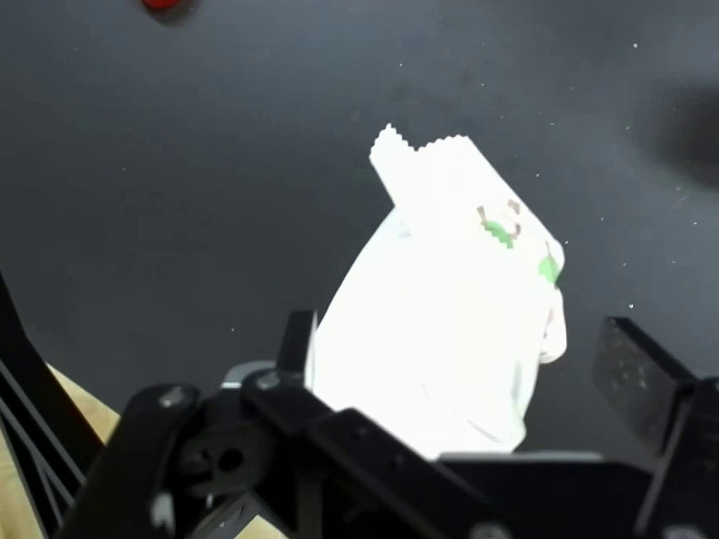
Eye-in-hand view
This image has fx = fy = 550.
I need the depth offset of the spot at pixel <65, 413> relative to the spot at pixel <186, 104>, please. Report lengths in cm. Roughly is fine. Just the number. -16
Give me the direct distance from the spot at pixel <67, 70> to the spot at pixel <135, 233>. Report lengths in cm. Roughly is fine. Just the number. 15
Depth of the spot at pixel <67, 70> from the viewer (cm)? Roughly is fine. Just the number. 48
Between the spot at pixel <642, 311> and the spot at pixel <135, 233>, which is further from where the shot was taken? spot at pixel <135, 233>
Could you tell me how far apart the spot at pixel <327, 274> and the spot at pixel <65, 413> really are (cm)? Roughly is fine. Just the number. 22
